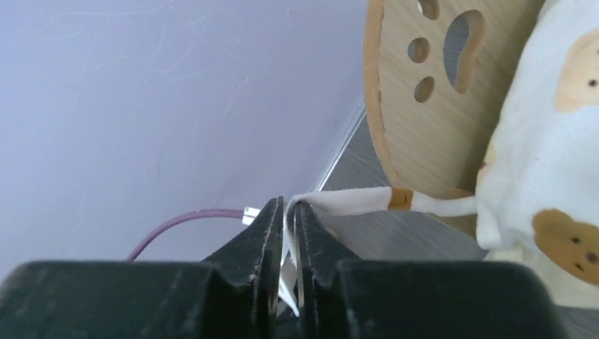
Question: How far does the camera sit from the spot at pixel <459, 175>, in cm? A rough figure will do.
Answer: 23 cm

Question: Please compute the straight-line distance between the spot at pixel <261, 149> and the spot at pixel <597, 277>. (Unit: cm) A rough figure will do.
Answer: 46 cm

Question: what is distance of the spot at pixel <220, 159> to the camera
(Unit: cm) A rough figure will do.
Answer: 53 cm

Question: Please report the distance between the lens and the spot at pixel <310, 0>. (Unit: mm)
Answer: 492 mm

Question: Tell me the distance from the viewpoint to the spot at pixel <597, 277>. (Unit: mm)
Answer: 141 mm

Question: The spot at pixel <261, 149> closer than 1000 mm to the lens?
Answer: yes

